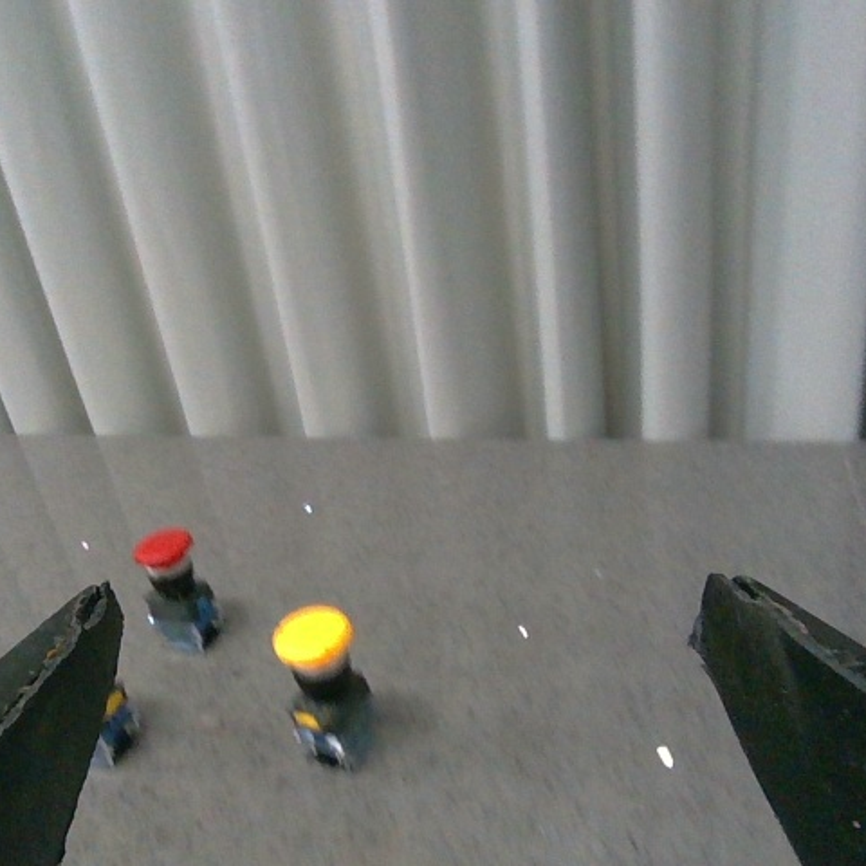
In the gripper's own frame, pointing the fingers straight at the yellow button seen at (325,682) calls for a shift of 1.1 cm left and 20.0 cm down.
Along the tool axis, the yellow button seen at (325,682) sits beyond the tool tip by 16.2 cm.
